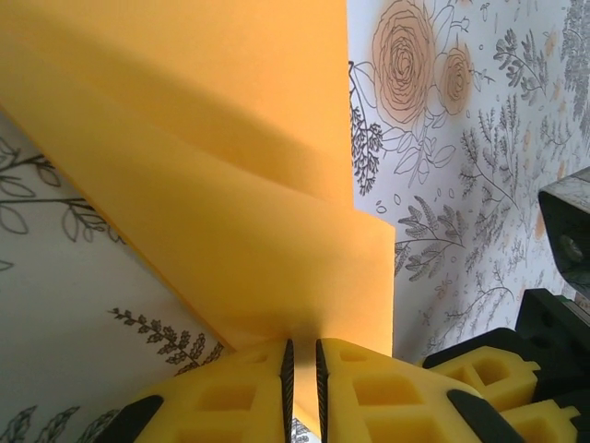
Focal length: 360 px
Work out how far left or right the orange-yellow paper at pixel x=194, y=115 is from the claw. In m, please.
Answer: left: 0.022
